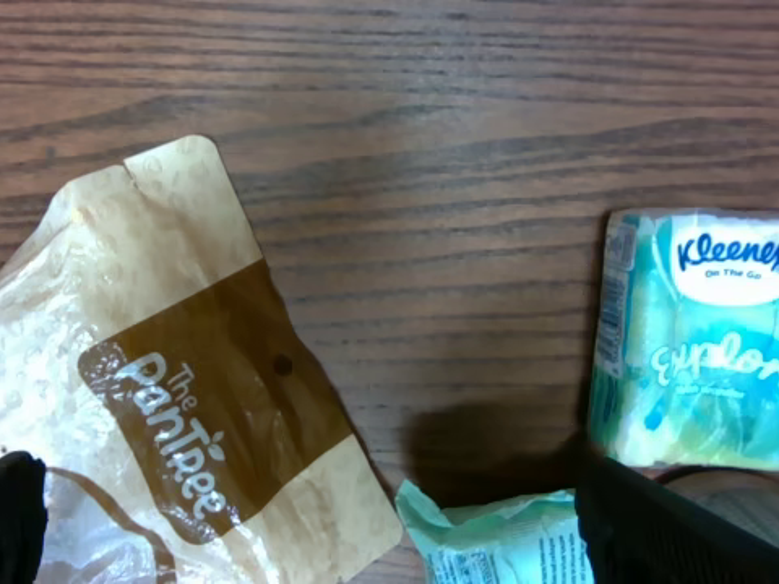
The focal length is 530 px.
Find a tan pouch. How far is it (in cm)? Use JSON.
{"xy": [124, 364], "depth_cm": 14.7}
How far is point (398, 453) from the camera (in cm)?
18.9
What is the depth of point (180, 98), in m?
0.163
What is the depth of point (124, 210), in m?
0.149
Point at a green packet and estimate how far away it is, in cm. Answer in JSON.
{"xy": [505, 542], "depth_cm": 15.6}
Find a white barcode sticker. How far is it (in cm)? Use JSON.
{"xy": [614, 278], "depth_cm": 15.6}
